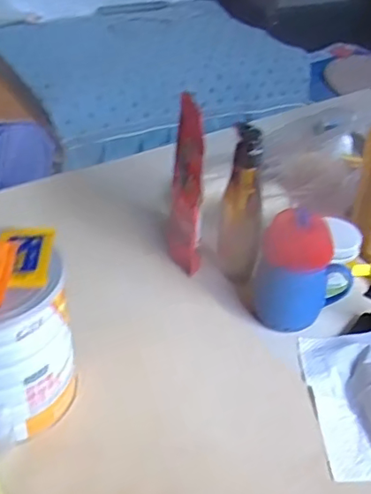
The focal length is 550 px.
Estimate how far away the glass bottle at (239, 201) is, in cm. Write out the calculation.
Opposite edges: (246, 121), (235, 282)
Physical size: about 19.5 cm
Size in the image = sqrt((246 - 235)^2 + (282 - 121)^2) = 161 px
Depth = focal length * physical size / size in the image = 550 * 19.5 / 161 = 66.6 cm
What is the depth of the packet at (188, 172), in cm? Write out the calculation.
Opposite edges: (190, 92), (183, 270)
Physical size: about 22.5 cm
Size in the image = sqrt((190 - 183)^2 + (270 - 92)^2) = 178 px
Depth = focal length * physical size / size in the image = 550 * 22.5 / 178 = 69.5 cm
